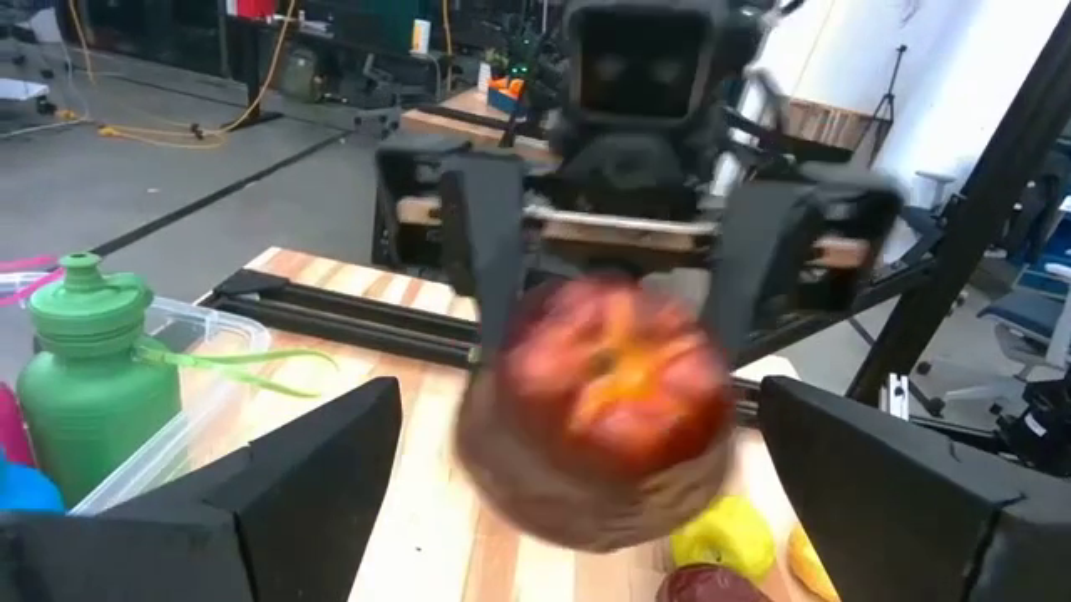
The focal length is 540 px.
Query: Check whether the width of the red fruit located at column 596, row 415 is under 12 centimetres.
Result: yes
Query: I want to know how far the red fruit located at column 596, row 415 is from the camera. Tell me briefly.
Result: Its depth is about 10.7 centimetres.
